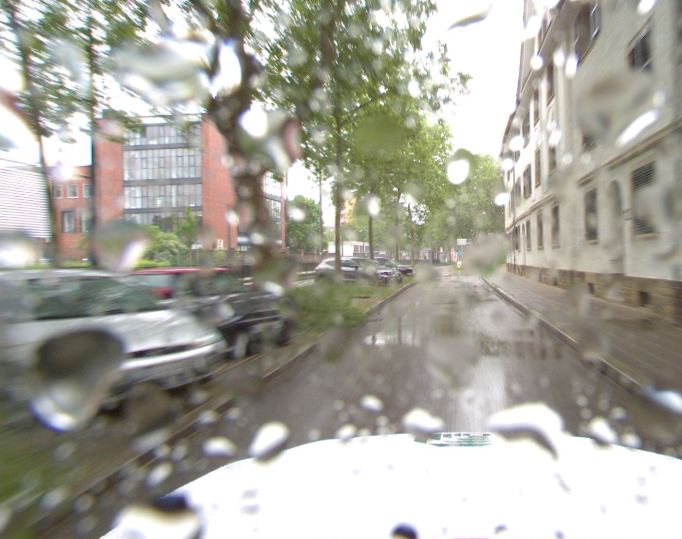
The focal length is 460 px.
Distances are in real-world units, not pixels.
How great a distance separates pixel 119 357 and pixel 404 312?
997 centimetres

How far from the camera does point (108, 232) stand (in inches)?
1984

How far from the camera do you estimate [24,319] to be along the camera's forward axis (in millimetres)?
5731

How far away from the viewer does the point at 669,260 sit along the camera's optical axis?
8196 millimetres

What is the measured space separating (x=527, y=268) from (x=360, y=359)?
20.3m

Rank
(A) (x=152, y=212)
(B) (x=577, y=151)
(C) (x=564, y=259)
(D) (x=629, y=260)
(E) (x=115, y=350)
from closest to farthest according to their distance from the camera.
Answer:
(E) (x=115, y=350) → (D) (x=629, y=260) → (B) (x=577, y=151) → (C) (x=564, y=259) → (A) (x=152, y=212)

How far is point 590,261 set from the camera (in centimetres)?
1340

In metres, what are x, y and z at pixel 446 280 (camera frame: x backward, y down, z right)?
(-67.07, 1.61, 16.01)

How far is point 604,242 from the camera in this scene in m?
12.1

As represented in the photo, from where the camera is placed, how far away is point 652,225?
8.87 metres

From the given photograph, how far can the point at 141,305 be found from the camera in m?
5.25

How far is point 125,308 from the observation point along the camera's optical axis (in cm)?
524

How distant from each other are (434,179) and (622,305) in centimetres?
2117

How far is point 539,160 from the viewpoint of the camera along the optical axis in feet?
68.3

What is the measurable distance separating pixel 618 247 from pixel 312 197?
228 ft

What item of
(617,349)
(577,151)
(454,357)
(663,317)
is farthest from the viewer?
(577,151)

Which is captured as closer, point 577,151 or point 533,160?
point 577,151

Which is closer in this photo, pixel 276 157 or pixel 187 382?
pixel 187 382

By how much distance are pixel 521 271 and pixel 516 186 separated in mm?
5851

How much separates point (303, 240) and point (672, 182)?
7170 centimetres

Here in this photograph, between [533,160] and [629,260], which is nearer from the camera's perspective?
[629,260]

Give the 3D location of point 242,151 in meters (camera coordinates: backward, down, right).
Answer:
(-12.14, -2.87, -2.23)

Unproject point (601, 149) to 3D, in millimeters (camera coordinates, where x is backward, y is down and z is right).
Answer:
(-12066, -3437, 7524)
